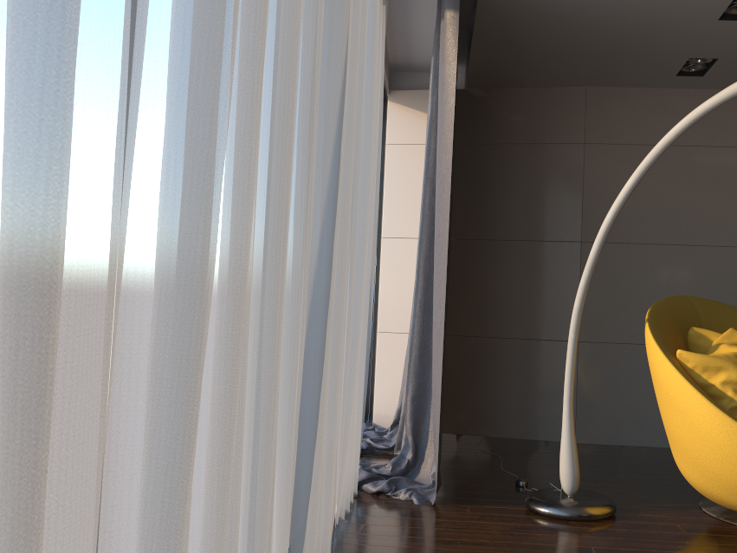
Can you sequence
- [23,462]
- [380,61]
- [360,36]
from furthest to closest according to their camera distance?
[380,61] → [360,36] → [23,462]

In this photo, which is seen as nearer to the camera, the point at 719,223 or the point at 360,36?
the point at 360,36

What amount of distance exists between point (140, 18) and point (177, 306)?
0.97ft

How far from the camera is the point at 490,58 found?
4.82 m

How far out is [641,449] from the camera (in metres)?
4.94

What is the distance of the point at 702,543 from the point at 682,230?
8.99 ft

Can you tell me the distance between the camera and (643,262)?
5.11 meters

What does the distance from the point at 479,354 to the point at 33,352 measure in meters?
4.98

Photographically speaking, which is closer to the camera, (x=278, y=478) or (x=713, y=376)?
(x=278, y=478)

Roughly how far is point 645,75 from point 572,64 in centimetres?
54

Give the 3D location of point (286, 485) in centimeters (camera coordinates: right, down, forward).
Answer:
(-17, 43, 161)

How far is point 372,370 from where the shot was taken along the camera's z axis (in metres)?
5.73

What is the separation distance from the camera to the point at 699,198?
5065mm

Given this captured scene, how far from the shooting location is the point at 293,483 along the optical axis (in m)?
1.63

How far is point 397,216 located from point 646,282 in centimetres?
185

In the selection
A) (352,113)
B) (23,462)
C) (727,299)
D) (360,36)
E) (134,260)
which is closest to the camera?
(23,462)

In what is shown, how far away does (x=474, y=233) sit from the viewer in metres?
5.44

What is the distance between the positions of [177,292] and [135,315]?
5 cm

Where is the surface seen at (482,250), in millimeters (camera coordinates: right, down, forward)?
(819, -184, 5412)

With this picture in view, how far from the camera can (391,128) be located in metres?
5.68

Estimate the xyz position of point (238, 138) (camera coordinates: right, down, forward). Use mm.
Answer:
(-181, -196, 1105)

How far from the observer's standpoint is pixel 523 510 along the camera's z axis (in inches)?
131
